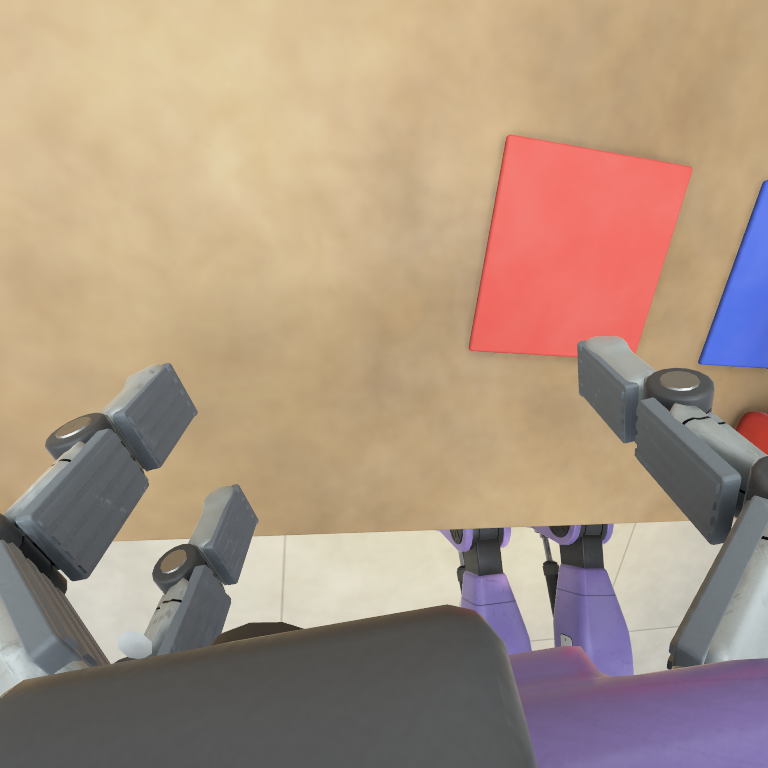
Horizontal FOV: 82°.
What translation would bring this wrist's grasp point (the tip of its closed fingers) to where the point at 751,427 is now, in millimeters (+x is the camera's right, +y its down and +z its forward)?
(246, 20, 143)

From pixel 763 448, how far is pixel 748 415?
0.081 ft

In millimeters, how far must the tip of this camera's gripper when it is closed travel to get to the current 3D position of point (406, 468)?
125

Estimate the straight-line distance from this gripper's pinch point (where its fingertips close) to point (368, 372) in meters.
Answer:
0.092

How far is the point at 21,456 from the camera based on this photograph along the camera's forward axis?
0.734ft

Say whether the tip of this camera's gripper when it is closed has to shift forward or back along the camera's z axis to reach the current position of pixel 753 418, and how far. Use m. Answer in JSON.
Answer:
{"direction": "forward", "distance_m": 0.143}

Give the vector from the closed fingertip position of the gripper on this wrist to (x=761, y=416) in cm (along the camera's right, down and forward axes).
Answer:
(25.1, 1.3, 14.1)

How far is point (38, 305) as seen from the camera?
0.662ft

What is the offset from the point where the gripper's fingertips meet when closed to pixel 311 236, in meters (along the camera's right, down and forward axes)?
(-0.038, -0.081, 0.060)

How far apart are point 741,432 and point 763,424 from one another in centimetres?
1.4

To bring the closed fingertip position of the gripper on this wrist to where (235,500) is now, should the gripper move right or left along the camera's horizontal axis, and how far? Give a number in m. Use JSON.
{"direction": "left", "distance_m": 0.058}

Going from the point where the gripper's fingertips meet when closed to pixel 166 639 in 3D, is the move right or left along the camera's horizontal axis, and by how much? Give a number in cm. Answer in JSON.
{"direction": "left", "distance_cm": 6.1}

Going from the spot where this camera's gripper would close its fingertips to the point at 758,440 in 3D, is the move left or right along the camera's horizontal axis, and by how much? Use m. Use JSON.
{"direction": "right", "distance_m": 0.246}

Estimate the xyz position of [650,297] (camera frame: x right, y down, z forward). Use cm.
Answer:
(15.7, -5.1, 25.9)

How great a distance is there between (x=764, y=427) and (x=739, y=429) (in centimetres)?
1.6

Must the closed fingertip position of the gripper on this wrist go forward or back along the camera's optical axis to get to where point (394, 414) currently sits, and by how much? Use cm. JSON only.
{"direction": "forward", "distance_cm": 10.3}

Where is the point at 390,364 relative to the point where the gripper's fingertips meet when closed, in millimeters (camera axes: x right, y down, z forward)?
(1, -20, 91)

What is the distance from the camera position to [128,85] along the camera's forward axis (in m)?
0.181

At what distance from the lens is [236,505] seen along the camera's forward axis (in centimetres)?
16.2

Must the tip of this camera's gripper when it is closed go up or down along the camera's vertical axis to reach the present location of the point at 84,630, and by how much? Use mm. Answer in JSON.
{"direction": "down", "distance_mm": 35}
